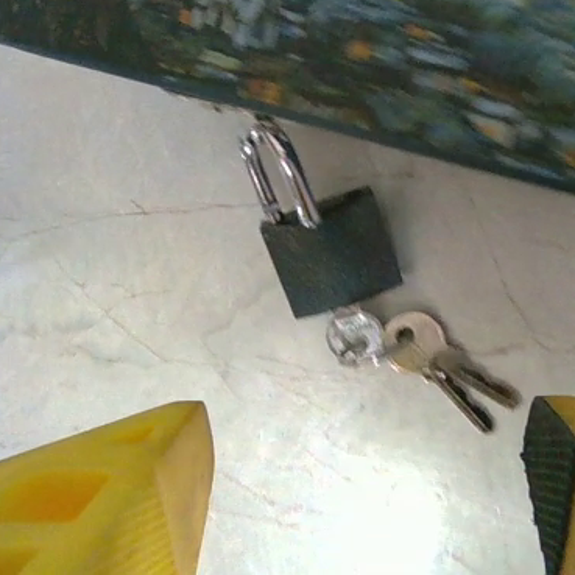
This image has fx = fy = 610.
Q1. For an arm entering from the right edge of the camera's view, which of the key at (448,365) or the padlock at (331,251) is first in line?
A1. the key

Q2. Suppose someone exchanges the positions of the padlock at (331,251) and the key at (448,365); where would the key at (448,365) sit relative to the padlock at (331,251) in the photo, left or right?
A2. left

